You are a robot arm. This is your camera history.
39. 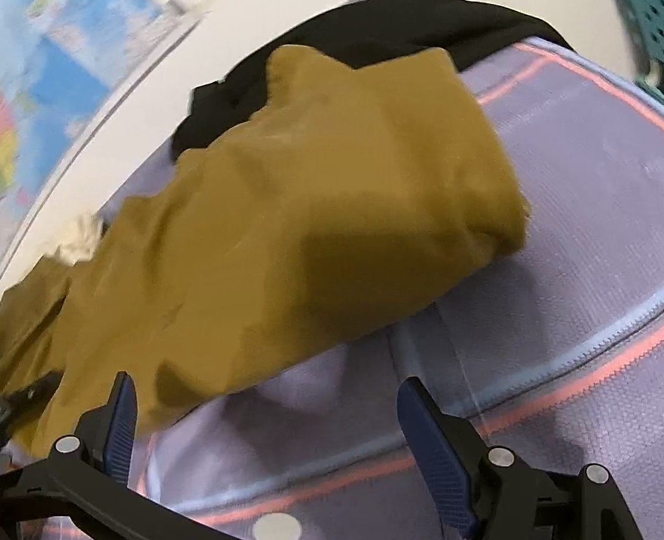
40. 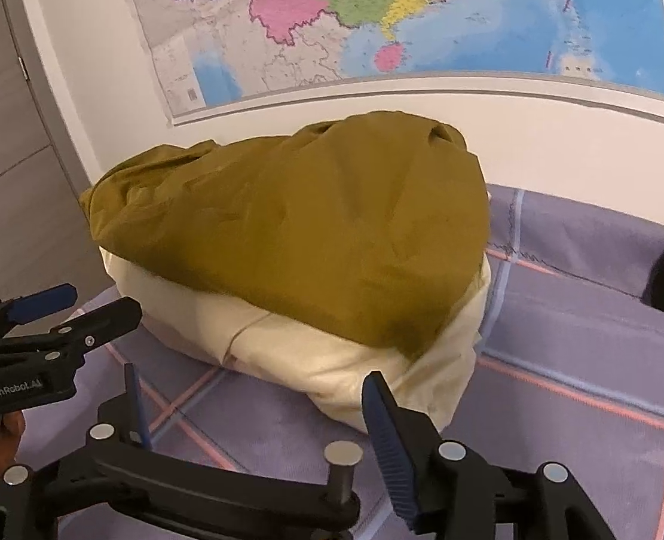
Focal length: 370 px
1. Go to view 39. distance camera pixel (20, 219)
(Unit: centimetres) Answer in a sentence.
Judging by eye, pixel (20, 219) is 51.0cm from the camera.
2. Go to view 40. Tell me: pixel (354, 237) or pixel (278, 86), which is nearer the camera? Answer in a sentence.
When pixel (354, 237) and pixel (278, 86) are compared by distance to the camera, the closer is pixel (354, 237).
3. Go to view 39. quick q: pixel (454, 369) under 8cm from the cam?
No
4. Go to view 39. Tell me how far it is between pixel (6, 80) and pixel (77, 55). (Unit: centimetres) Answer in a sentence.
distance from pixel (6, 80) to pixel (77, 55) is roughly 13.3cm
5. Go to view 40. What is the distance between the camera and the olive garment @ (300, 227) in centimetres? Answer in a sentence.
The olive garment @ (300, 227) has a depth from the camera of 21.6cm.
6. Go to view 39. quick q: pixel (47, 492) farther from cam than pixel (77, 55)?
No
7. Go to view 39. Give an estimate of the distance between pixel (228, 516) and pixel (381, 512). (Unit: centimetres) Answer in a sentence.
The estimated distance from pixel (381, 512) to pixel (228, 516) is 7.7cm.
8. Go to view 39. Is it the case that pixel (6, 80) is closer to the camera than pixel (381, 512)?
No
